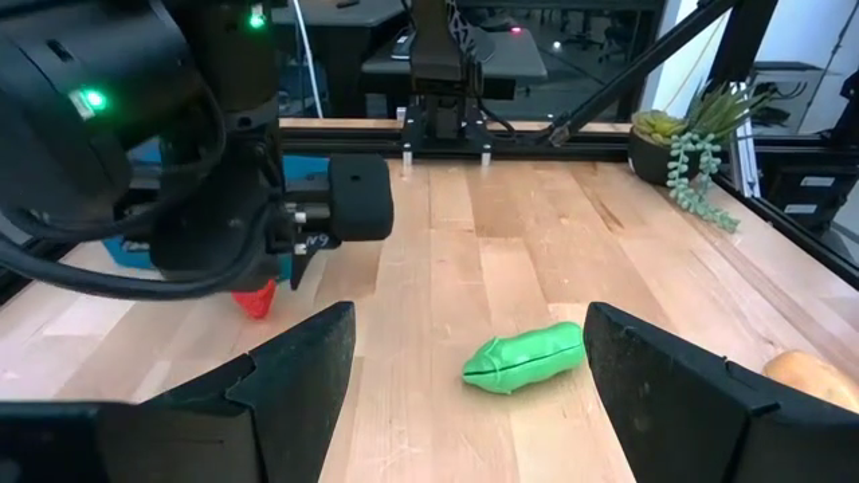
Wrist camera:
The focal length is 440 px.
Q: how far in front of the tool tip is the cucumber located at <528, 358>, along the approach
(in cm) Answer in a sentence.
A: The along-axis distance from the fingertips to the cucumber located at <528, 358> works out to 13.2 centimeters.
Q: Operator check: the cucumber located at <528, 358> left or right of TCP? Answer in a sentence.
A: The cucumber located at <528, 358> lies to the gripper's right.
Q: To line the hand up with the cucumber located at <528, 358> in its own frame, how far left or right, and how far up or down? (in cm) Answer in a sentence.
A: The sideways and vertical offset from the gripper's axis to the cucumber located at <528, 358> is 4.8 centimeters right and 10.2 centimeters down.
